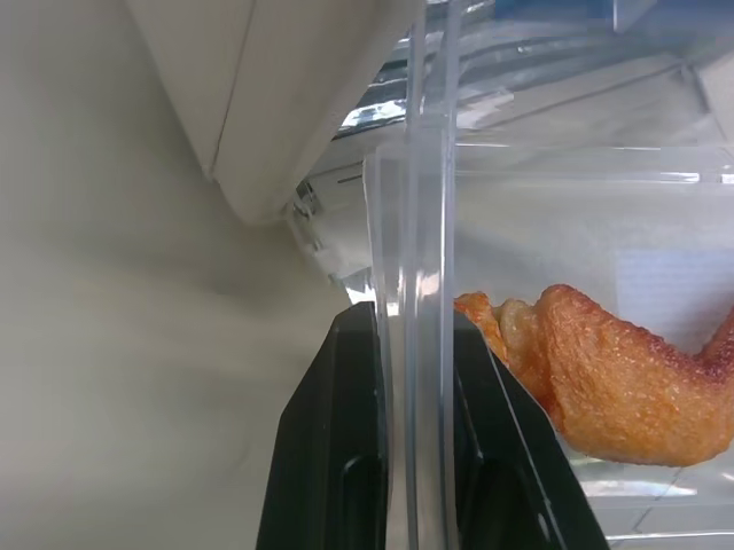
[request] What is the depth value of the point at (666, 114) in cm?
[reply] 16.9 centimetres.
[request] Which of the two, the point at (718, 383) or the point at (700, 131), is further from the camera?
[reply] The point at (700, 131).
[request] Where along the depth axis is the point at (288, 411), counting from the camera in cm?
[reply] 6.7 centimetres.
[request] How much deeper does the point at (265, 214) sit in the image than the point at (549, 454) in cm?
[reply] 7.0 centimetres.
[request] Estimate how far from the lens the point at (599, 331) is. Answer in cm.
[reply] 10.6 centimetres.
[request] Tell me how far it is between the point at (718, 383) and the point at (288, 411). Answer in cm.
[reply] 10.6 centimetres.
